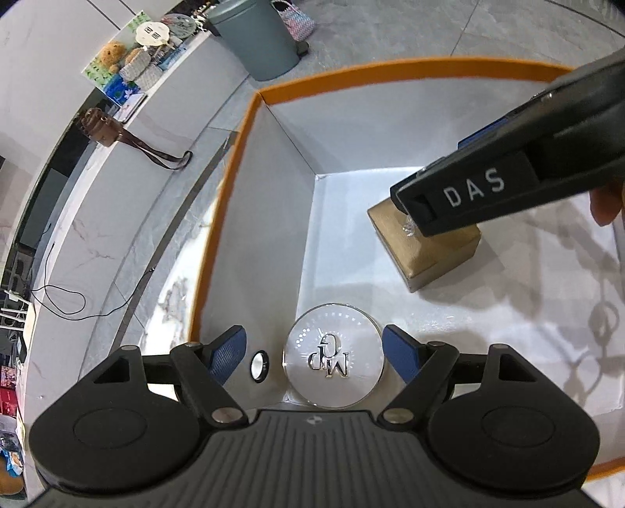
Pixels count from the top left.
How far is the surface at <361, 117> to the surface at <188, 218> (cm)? 90.1 cm
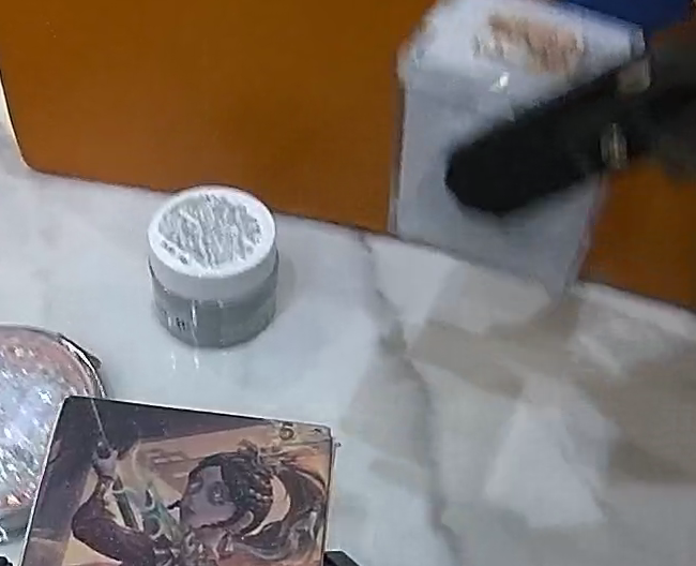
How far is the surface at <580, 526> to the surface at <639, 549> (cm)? 2.1 cm
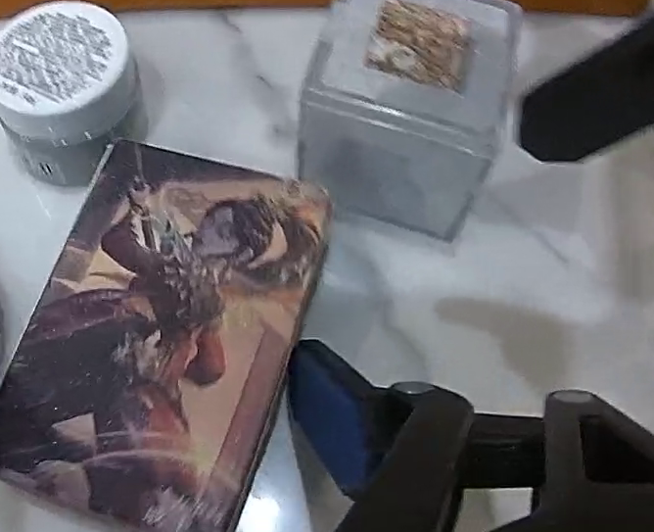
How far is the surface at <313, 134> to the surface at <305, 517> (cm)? 8.9 cm
